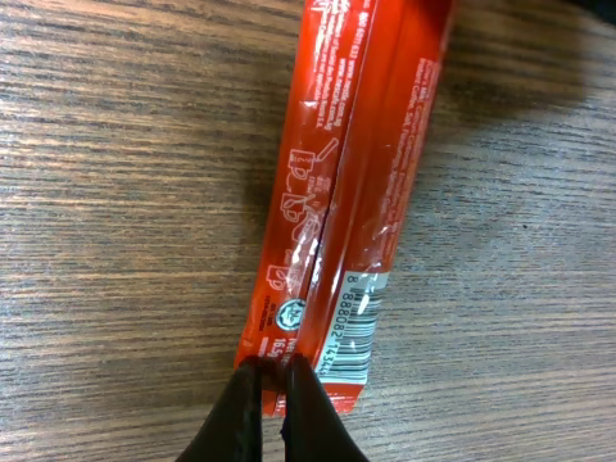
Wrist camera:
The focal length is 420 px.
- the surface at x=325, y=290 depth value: 9.1 cm.
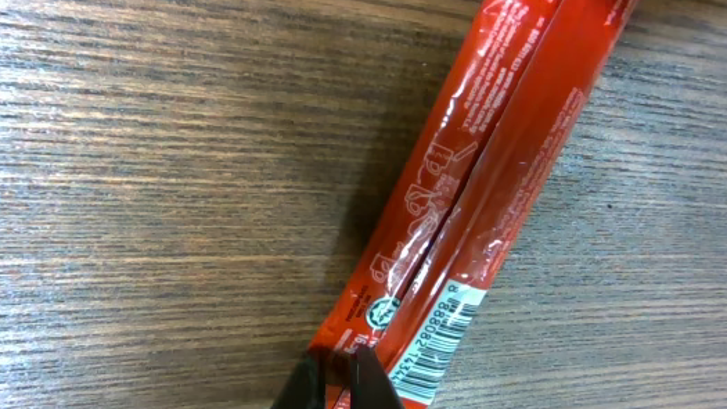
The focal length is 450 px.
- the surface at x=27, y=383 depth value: 7.8 cm.
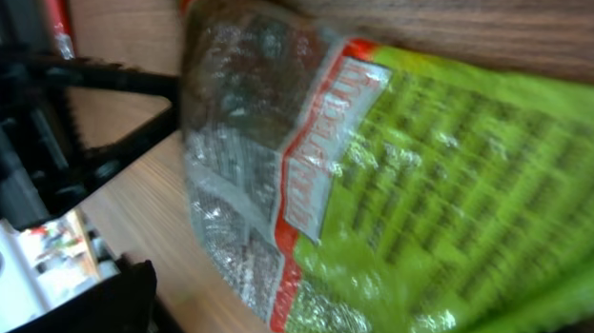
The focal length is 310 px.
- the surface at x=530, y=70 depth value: 6.4 cm.
